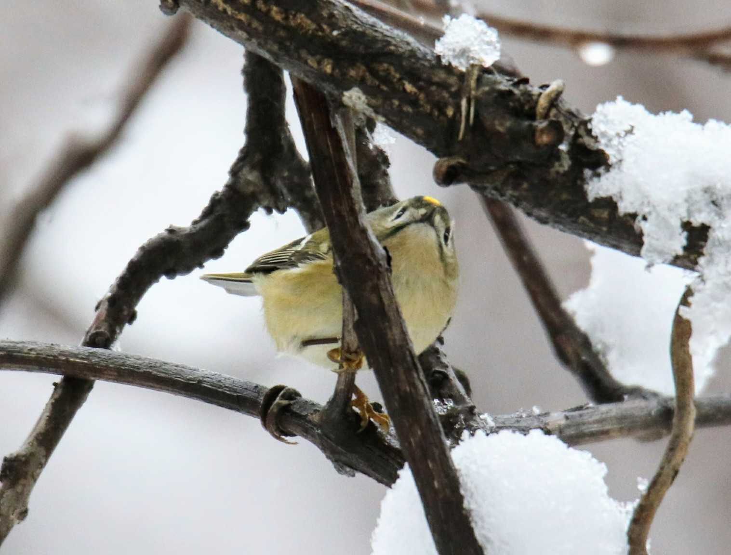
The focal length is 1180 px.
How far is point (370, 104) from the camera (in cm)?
26.7
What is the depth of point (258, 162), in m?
0.38
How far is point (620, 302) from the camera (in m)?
0.42
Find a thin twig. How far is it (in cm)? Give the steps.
Pixel: (349, 309)
Opposite edges: (340, 110), (343, 416)
Apparent span = sqrt((343 - 340)^2 + (416 - 110)^2) = 306 px
Physical span: about 7.4 cm
Depth = focal length * physical span / apparent span = 1180 * 7.4 / 306 = 28.5 cm
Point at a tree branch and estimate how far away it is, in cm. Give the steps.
Pixel: (554, 310)
Opposite edges: (484, 197), (611, 402)
Apparent span = sqrt((611 - 484)^2 + (402 - 197)^2) = 241 px
Physical span: about 8.6 cm
Depth = focal length * physical span / apparent span = 1180 * 8.6 / 241 = 42.1 cm
